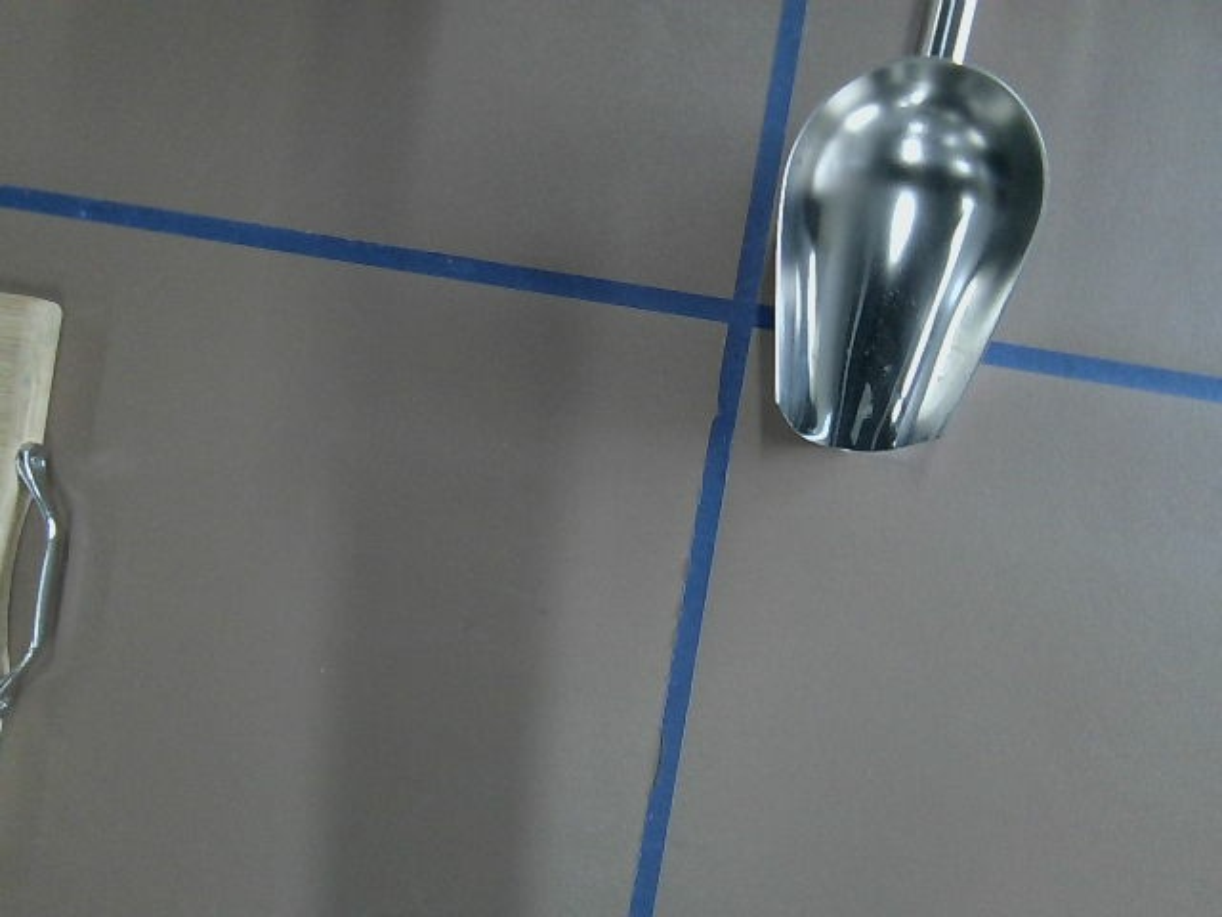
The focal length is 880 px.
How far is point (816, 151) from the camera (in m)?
0.34
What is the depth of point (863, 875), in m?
0.37
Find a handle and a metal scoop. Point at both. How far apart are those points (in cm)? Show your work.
Handle: at (31, 457), depth ≈ 37.2 cm
Metal scoop: at (913, 172), depth ≈ 33.3 cm
Gap in the image plane ≈ 37.5 cm
Depth gap = 37.2 − 33.3 = 3.9 cm
Straight-line distance = √(gap in the image plane² + depth gap²) = √(37.5² + 3.9²) = 37.7 cm
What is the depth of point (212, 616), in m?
0.38
